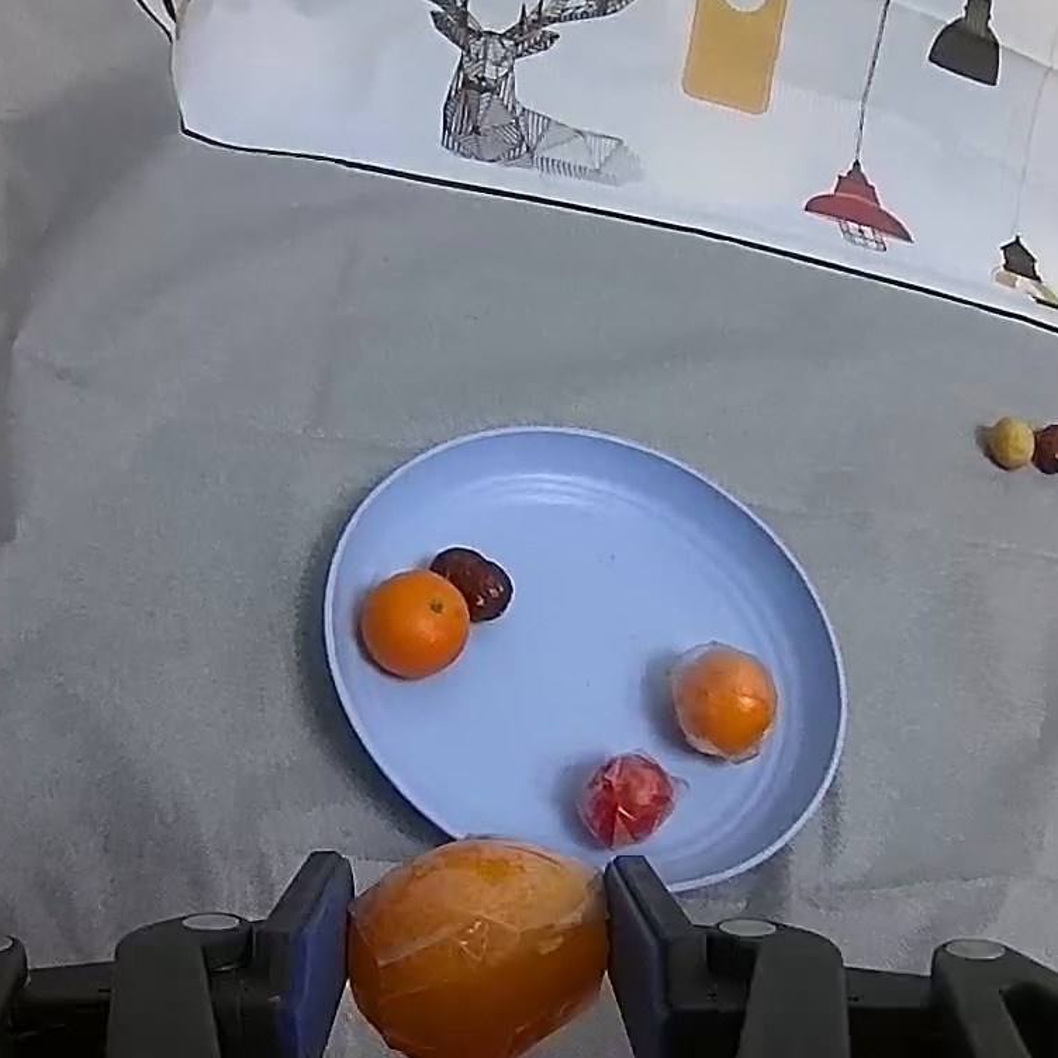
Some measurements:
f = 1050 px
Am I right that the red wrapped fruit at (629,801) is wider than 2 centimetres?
yes

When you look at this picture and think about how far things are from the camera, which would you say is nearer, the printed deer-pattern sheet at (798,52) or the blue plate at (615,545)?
the blue plate

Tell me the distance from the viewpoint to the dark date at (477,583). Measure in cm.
38.5 centimetres

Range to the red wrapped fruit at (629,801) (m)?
0.344 metres

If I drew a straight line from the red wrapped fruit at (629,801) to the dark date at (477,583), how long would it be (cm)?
9.9 centimetres

